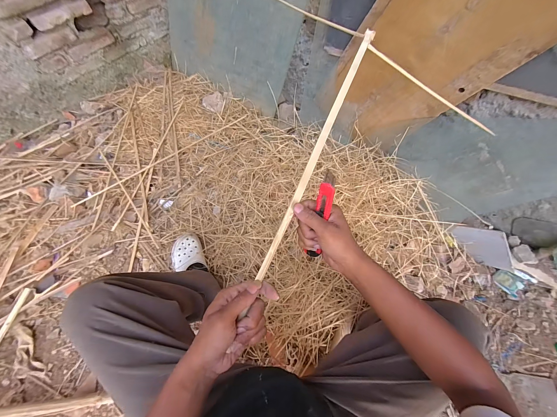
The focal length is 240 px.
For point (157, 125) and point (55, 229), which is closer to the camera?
point (55, 229)

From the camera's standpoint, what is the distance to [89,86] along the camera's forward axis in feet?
3.741

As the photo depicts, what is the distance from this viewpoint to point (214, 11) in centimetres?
100.6

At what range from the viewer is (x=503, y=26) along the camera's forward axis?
0.574 m

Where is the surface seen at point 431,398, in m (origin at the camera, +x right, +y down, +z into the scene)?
(0.231, 0.287, 0.355)

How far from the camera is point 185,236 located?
85.2 cm

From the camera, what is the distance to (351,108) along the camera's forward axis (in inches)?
38.87

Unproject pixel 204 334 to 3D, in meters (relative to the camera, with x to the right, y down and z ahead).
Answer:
(-0.086, 0.147, 0.275)

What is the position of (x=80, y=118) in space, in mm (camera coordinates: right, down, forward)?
(-942, -428, 1119)

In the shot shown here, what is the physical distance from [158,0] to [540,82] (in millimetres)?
1545

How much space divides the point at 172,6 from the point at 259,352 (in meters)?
1.490

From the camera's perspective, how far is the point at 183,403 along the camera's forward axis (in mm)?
279

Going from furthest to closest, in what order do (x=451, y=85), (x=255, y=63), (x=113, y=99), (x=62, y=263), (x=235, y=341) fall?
(x=113, y=99) → (x=255, y=63) → (x=62, y=263) → (x=451, y=85) → (x=235, y=341)

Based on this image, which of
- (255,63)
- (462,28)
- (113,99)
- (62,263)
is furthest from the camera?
(113,99)

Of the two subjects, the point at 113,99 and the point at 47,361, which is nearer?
the point at 47,361

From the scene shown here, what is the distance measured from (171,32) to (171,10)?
9.8 centimetres

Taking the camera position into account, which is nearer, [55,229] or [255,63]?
[55,229]

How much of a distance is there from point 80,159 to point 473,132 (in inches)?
60.26

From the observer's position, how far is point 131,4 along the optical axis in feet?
3.580

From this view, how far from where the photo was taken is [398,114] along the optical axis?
2.929 feet

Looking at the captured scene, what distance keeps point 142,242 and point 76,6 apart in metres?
1.007

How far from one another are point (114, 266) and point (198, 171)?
482 mm

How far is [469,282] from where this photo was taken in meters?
0.867
